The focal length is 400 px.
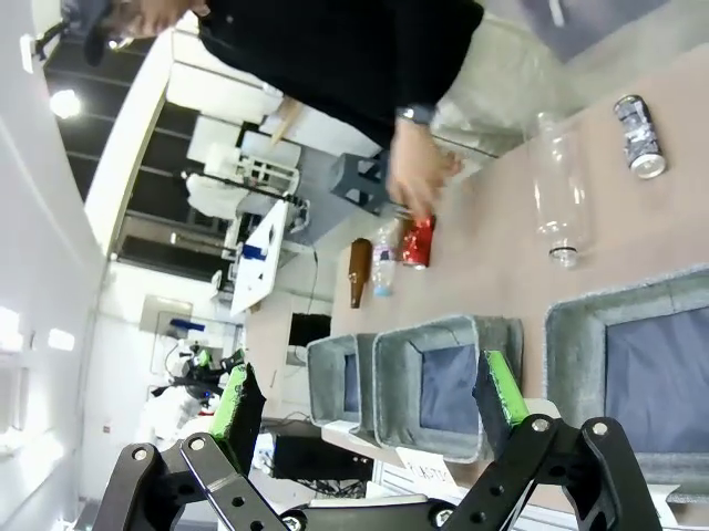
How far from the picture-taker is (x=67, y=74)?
4.111 metres

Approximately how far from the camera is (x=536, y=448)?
0.280 ft

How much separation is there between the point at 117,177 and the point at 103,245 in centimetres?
97.9

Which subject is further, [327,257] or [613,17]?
[327,257]

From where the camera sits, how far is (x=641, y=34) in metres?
1.169

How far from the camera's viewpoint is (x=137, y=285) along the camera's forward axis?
5319mm

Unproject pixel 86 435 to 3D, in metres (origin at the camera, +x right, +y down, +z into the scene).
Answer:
(-3.421, 2.053, 4.114)

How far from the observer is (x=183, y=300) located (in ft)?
18.187

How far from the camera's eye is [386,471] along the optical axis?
1.028m

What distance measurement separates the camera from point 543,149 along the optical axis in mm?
613

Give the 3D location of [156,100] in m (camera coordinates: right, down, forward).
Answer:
(-3.071, -2.713, 5.395)

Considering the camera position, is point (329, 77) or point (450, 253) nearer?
point (329, 77)

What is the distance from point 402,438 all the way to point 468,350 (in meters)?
0.222

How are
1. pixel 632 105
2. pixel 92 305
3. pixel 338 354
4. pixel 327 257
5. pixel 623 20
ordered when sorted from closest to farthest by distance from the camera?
1. pixel 632 105
2. pixel 338 354
3. pixel 623 20
4. pixel 327 257
5. pixel 92 305

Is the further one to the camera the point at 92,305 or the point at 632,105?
the point at 92,305

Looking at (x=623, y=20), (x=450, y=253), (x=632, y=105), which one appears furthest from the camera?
(x=623, y=20)

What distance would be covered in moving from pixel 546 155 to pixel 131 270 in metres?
5.969

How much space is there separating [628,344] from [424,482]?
41.4cm

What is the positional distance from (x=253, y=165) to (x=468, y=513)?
17.560 ft

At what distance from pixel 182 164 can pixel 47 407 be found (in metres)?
4.253

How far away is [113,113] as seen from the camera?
4.569 metres

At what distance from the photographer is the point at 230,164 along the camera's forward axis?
5.098 meters

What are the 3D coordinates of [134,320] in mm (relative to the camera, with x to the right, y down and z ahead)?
(-3074, 636, 5095)
